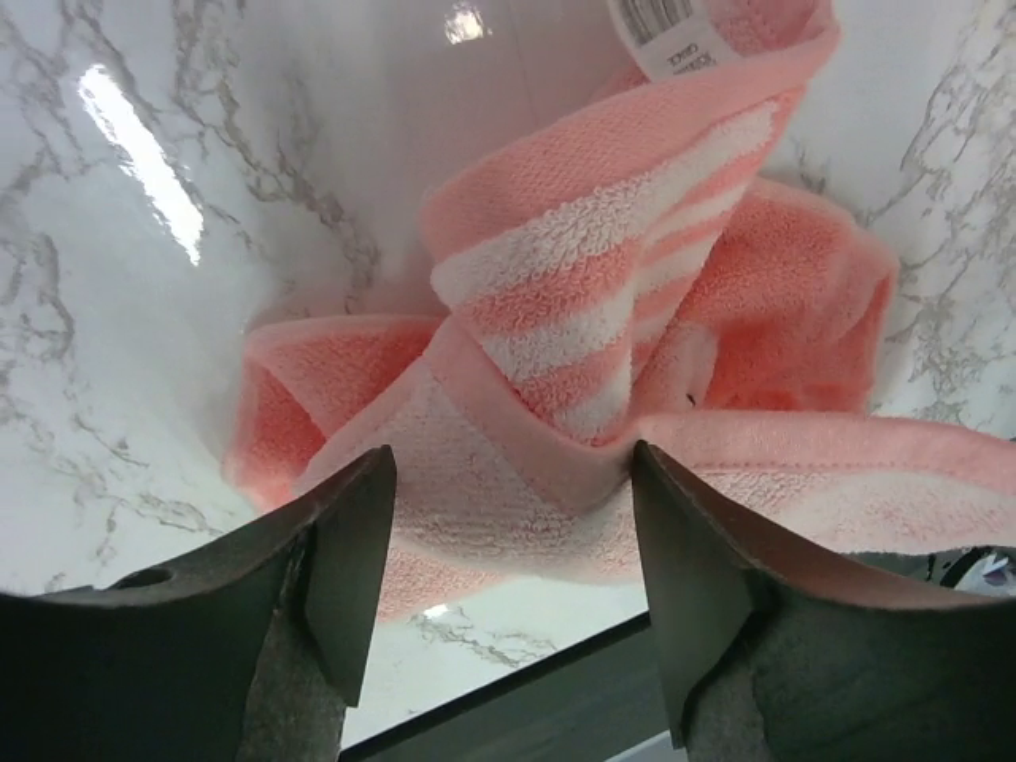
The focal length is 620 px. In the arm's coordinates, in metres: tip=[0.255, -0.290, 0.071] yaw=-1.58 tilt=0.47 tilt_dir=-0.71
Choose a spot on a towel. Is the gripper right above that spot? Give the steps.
Towel: pixel (746, 278)
Going straight down, the gripper lands at: (509, 461)
Offset right in the image: about 0.084 m
Offset up in the image: about 0.026 m
Image right, in the arm's axes = (cos(yaw), sin(yaw)) = (cos(-1.58), sin(-1.58)) = (-0.009, -1.000)
Image up, in the arm's axes = (-sin(yaw), cos(yaw)) = (1.000, -0.009)
Move = offset right * image right + offset up * image up = 0.084 * (-0.009, -1.000) + 0.026 * (1.000, -0.009) = (0.025, -0.084) m
Goal = tip + move = (0.255, -0.290) + (0.025, -0.084) = (0.280, -0.374) m
Length of the move = sqrt(0.025^2 + (-0.084)^2) = 0.088 m
Lined up (within 0.02 m)? 0.088 >= 0.02, so no
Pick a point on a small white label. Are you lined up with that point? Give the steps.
Small white label: pixel (672, 40)
Going straight down, the gripper lands at: (509, 461)
Offset right in the image: about 0.062 m
Offset up in the image: about 0.088 m
Image right, in the arm's axes = (cos(yaw), sin(yaw)) = (cos(-1.58), sin(-1.58)) = (-0.009, -1.000)
Image up, in the arm's axes = (-sin(yaw), cos(yaw)) = (1.000, -0.009)
Move = offset right * image right + offset up * image up = 0.062 * (-0.009, -1.000) + 0.088 * (1.000, -0.009) = (0.087, -0.063) m
Goal = tip + move = (0.255, -0.290) + (0.087, -0.063) = (0.342, -0.353) m
Length of the move = sqrt(0.087^2 + (-0.063)^2) = 0.107 m
Lined up (within 0.02 m)? 0.107 >= 0.02, so no
